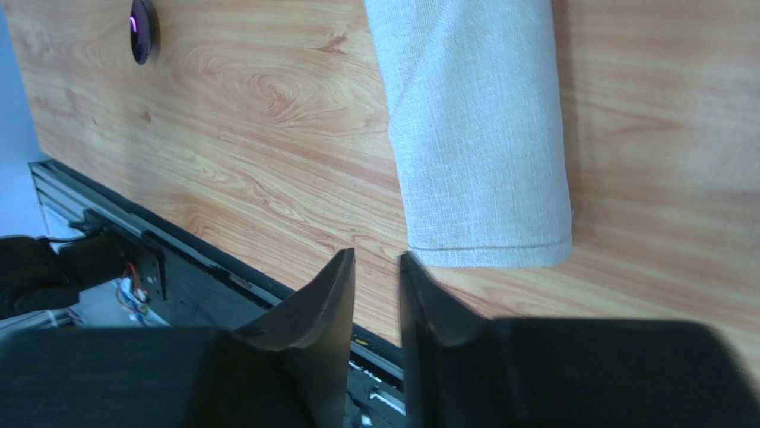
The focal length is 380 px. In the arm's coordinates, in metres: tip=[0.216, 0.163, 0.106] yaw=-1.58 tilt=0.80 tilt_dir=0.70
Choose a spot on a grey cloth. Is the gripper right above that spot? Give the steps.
Grey cloth: pixel (465, 49)
Going straight down, the gripper lands at: (448, 211)
Error right in the picture ≈ 0.006 m
Error up in the picture ≈ 0.080 m
Picture right, in the arm's axes = (cos(yaw), sin(yaw)) = (cos(-1.58), sin(-1.58)) = (-0.009, -1.000)
Picture up, in the arm's axes = (-sin(yaw), cos(yaw)) = (1.000, -0.009)
Move = error right × picture right + error up × picture up = 0.006 × (-0.009, -1.000) + 0.080 × (1.000, -0.009) = (0.080, -0.007) m
New position = tip + move = (0.216, 0.163) + (0.080, -0.007) = (0.296, 0.156) m
Distance to move = √(0.080² + (-0.007)²) = 0.080 m
Lined up (within 0.02 m)? 0.080 ≥ 0.02, so no
